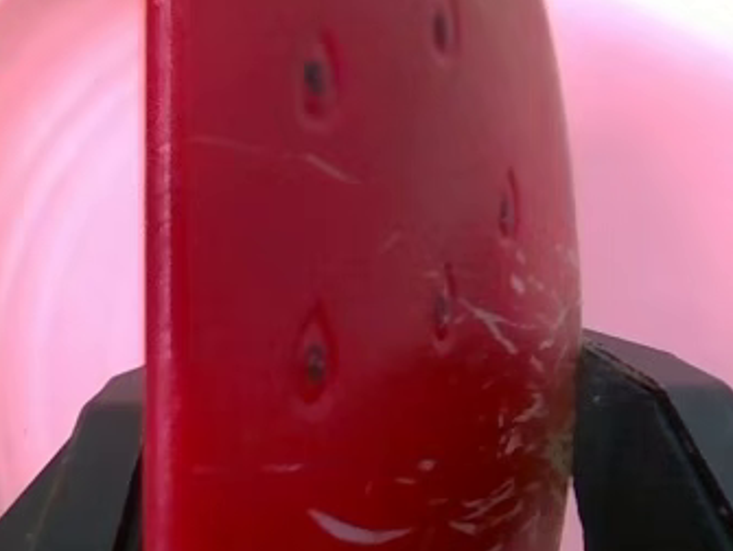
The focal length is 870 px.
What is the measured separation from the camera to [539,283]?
0.084 metres

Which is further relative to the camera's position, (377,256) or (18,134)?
(18,134)

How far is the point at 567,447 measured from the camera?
0.090 m

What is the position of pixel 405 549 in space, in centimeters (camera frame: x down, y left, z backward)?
(2.2, -0.3, -6.7)

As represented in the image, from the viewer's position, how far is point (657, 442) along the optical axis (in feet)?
0.245

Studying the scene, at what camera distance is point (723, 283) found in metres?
0.160

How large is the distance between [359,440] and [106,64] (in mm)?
135

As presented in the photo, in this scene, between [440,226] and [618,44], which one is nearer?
[440,226]

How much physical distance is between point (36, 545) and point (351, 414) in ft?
0.087

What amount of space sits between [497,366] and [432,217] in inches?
0.62

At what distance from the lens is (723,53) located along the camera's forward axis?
17.7 centimetres

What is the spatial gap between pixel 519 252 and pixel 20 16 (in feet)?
0.419

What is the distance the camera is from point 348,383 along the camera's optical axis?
6.2 centimetres

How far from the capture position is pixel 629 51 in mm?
177

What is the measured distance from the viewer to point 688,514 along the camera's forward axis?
70 millimetres

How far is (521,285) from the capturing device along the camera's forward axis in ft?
0.264

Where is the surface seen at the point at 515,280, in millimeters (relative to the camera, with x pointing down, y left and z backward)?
(1, -13, -79)

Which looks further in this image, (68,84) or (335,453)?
(68,84)

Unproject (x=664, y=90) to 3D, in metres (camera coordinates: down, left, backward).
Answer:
(-0.036, -0.057, -0.174)

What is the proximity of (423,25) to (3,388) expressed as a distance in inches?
4.42
